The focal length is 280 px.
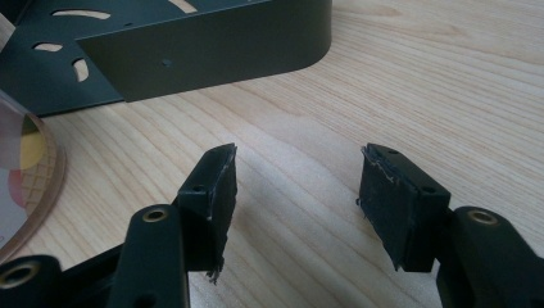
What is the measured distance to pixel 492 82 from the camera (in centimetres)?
12.9

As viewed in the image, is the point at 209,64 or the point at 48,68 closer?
the point at 209,64

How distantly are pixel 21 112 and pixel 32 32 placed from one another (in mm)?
122

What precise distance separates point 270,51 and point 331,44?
42mm

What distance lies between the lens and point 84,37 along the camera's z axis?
0.12 metres

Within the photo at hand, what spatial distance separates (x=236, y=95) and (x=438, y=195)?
108mm

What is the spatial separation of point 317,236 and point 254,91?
81 mm

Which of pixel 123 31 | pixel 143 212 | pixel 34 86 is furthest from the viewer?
pixel 34 86

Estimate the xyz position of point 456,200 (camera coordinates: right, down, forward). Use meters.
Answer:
(0.069, 0.017, 0.104)

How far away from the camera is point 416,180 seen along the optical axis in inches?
2.66

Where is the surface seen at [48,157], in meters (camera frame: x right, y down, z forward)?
(-0.102, 0.001, 0.127)

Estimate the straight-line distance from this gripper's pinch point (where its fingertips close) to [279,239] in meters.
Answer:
0.03

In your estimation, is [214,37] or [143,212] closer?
[143,212]

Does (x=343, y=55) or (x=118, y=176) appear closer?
(x=118, y=176)

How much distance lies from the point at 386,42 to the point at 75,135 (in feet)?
0.57

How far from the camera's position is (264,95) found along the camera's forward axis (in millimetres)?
144

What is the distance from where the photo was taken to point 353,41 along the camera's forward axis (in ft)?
0.51

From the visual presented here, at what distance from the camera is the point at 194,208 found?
0.07 meters

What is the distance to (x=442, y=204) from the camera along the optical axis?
6.3 cm

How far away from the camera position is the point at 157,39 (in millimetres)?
125

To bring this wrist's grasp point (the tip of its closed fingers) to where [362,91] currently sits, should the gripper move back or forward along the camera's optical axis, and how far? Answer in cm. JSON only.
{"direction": "forward", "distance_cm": 2.5}

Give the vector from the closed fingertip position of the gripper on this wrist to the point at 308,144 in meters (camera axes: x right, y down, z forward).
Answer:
(0.008, -0.013, 0.012)

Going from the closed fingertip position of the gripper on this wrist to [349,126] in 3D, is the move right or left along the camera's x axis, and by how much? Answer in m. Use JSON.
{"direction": "right", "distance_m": 0.027}

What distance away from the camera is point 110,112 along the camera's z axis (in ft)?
0.50

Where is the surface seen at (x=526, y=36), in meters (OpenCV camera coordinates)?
(0.130, -0.060, 0.141)

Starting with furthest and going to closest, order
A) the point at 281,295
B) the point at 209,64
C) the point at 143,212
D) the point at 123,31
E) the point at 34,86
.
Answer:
the point at 34,86 → the point at 209,64 → the point at 123,31 → the point at 281,295 → the point at 143,212

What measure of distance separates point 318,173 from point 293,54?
6.6cm
